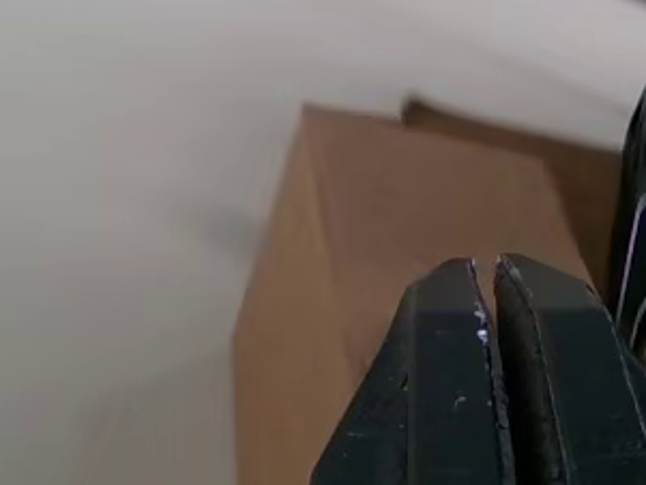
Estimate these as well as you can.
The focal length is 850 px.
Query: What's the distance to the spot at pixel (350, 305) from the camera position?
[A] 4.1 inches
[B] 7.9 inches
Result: A
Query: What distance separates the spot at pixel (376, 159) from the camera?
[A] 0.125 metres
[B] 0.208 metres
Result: A
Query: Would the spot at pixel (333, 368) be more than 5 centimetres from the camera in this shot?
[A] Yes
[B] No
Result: A
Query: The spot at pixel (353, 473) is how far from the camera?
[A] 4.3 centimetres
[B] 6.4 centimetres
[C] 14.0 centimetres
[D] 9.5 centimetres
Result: B
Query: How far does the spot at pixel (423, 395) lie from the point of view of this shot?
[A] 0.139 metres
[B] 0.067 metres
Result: B
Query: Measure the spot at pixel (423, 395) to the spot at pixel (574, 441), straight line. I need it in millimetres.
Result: 12 millimetres
